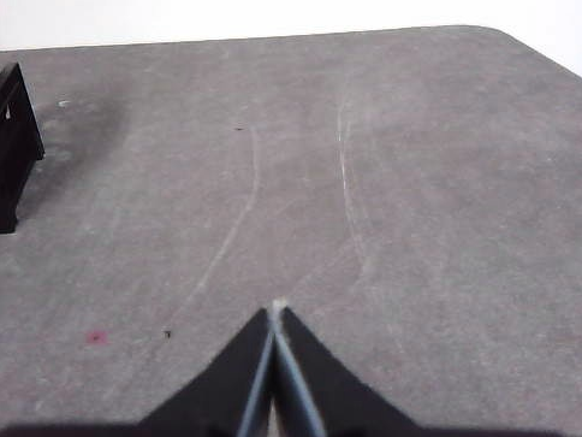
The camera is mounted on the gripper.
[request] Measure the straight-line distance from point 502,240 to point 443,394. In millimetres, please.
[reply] roughly 133 mm
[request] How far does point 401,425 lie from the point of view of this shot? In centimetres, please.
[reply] roughly 7.9 cm
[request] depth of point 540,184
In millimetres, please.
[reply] roughly 404 mm
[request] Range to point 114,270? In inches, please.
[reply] roughly 12.8 in
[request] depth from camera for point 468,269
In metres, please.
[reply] roughly 0.326 m
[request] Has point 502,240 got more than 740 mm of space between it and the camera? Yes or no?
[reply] no
